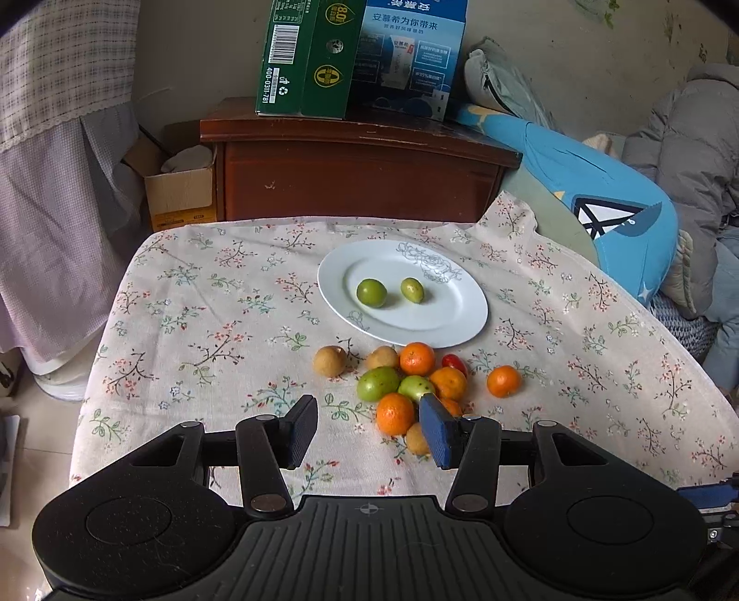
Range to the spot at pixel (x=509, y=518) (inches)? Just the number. 2.1
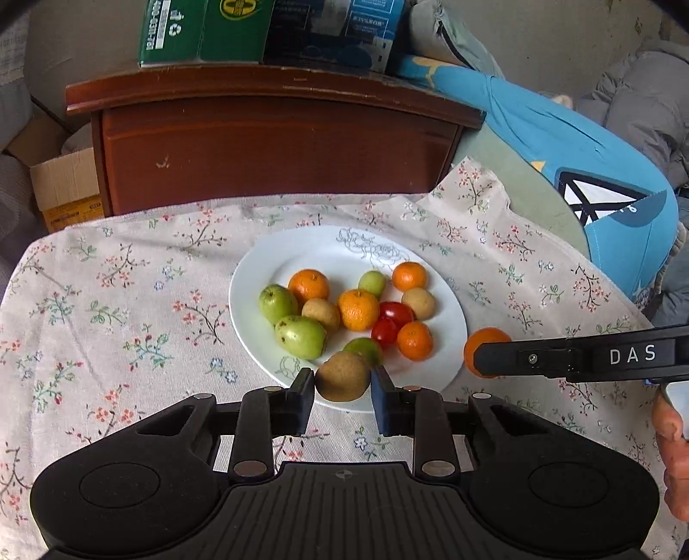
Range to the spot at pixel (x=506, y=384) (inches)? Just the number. 9.8
